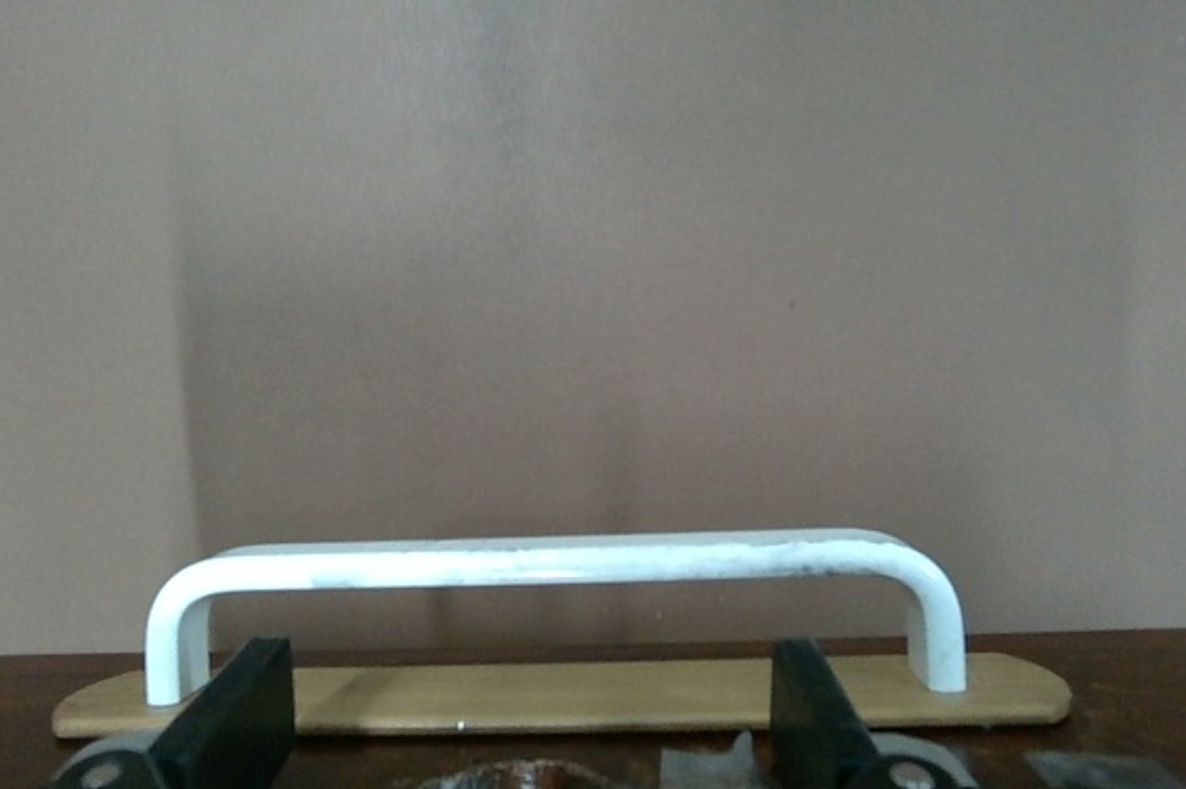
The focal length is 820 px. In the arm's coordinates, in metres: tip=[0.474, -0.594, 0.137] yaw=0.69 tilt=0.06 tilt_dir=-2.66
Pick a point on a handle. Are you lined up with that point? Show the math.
Handle: pixel (553, 565)
Going straight down, the gripper lands at: (578, 512)
Offset right in the picture ≈ 0.004 m
Offset up in the picture ≈ 0.021 m (measured in the arm's xy plane; from this camera angle, the point appears below the landing spot)
Picture right, in the arm's axes = (cos(yaw), sin(yaw)) = (cos(0.69), sin(0.69)) = (0.771, 0.637)
Picture up, in the arm's axes = (-sin(yaw), cos(yaw)) = (-0.637, 0.771)
Move = offset right * picture right + offset up * picture up = 0.004 * (0.771, 0.637) + 0.021 * (-0.637, 0.771) = (-0.010, 0.019) m
New position = tip + move = (0.474, -0.594) + (-0.010, 0.019) = (0.464, -0.575) m
Distance to move = sqrt((-0.010)^2 + 0.019^2) = 0.021 m
Lined up (within 0.02 m)? 0.021 >= 0.02, so no
